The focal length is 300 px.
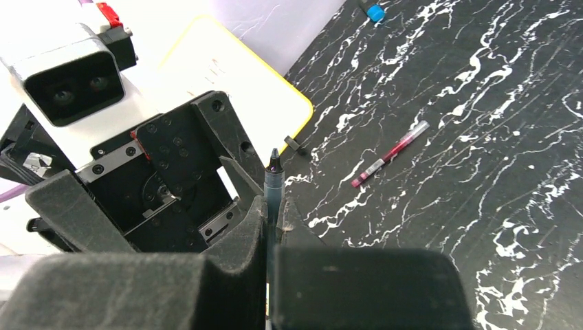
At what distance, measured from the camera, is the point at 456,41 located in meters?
0.475

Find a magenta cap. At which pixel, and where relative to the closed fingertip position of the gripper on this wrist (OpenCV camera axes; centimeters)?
(388, 155), offset (15.3, -3.7, 29.8)

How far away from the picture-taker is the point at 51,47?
13.9 centimetres

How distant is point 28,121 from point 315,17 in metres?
0.681

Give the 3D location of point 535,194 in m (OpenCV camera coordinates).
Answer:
(0.268, 0.029, 0.323)

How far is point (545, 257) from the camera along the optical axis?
11.64 inches

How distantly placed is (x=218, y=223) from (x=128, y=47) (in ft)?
0.404

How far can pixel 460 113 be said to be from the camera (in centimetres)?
41.8

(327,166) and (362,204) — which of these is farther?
(327,166)

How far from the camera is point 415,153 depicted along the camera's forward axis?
43.0cm

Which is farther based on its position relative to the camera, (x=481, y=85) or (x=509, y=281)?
(x=481, y=85)

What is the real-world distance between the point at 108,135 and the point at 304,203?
0.365m

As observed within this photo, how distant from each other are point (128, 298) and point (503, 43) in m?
0.546

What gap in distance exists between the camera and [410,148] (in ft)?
1.442

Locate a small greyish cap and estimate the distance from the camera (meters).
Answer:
(294, 144), 0.542 meters

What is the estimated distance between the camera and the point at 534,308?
284mm

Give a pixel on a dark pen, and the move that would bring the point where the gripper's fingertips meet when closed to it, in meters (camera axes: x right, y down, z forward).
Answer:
[273,180], offset (0.000, -0.012, -0.012)

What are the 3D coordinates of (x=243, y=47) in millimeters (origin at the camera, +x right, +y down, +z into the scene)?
(-88, -216, 533)

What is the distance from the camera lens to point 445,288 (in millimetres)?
32

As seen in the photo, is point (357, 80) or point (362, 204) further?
point (357, 80)
